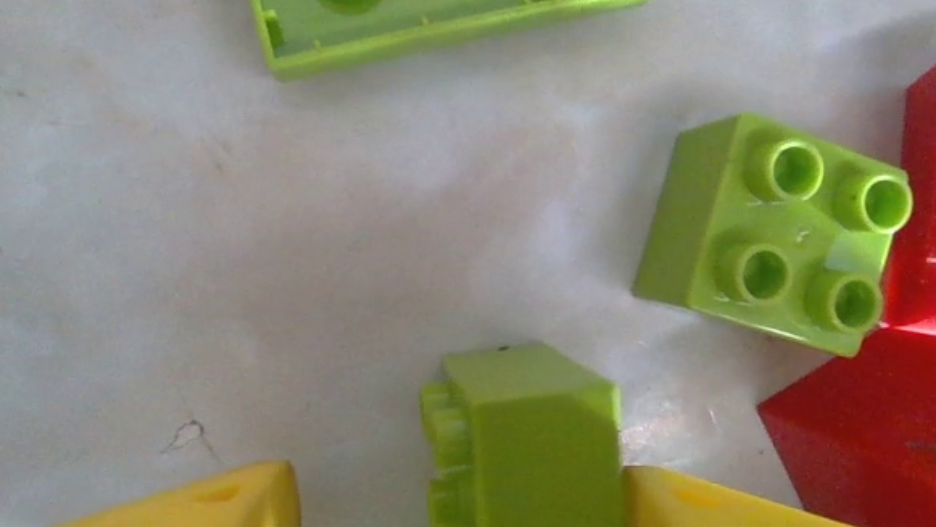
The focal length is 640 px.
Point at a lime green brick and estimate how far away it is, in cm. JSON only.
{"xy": [527, 519], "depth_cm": 8.2}
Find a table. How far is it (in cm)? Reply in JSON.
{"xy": [142, 195], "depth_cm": 10.1}
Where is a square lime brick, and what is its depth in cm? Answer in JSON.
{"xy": [777, 236], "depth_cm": 9.7}
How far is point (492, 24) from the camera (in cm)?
9.7
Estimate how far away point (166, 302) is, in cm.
10.2
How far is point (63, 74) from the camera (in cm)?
9.8
